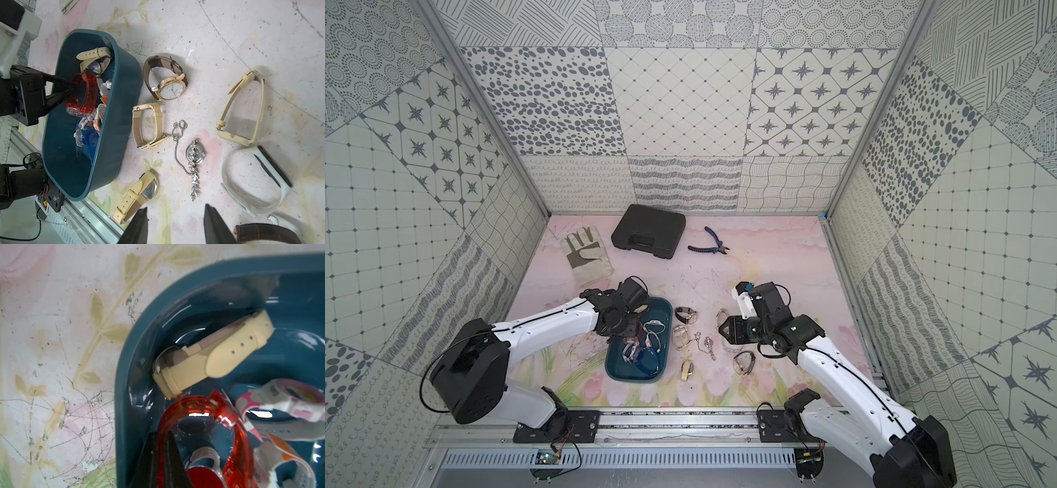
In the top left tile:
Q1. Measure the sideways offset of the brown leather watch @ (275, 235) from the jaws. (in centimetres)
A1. Around 9 centimetres right.

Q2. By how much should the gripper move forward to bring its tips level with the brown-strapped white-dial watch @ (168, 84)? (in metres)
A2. Approximately 0.14 metres.

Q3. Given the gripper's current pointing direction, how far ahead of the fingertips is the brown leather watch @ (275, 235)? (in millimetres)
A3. 30 millimetres in the pointing direction.

